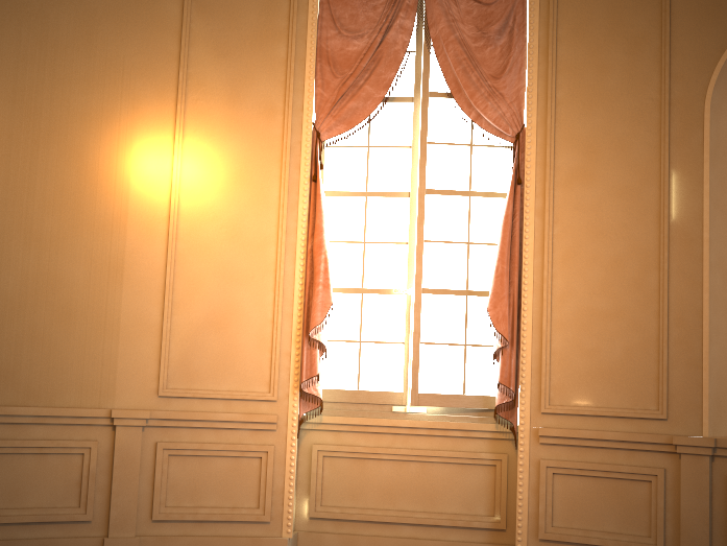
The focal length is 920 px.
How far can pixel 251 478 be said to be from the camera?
5.46m

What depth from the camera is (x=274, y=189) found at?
18.6 feet

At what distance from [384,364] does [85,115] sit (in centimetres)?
233

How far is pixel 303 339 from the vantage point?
5.59m

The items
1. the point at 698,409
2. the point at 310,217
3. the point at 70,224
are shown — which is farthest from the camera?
the point at 310,217

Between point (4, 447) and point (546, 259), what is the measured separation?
10.5 feet

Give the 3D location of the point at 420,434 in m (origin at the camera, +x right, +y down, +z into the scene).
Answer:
(0.35, 1.00, 5.69)

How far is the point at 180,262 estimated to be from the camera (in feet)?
18.1

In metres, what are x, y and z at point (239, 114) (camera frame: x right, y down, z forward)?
(-0.76, -0.97, 5.70)

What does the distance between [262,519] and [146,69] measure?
109 inches

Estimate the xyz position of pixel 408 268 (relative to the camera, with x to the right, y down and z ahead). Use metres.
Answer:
(0.28, -0.03, 5.81)

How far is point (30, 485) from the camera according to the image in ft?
16.6

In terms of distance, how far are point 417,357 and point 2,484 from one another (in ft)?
8.06

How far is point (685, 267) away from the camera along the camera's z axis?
16.6ft

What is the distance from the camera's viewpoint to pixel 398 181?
233 inches

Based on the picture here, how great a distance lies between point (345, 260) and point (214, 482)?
1.59 meters

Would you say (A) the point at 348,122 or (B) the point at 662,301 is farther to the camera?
(A) the point at 348,122

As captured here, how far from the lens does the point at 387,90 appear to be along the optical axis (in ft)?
19.0

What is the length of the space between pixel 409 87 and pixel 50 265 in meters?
2.48

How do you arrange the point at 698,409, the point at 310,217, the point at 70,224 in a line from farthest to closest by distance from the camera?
the point at 310,217 > the point at 70,224 > the point at 698,409

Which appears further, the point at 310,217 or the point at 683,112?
the point at 310,217

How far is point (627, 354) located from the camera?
16.9 ft

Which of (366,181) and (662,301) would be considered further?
(366,181)
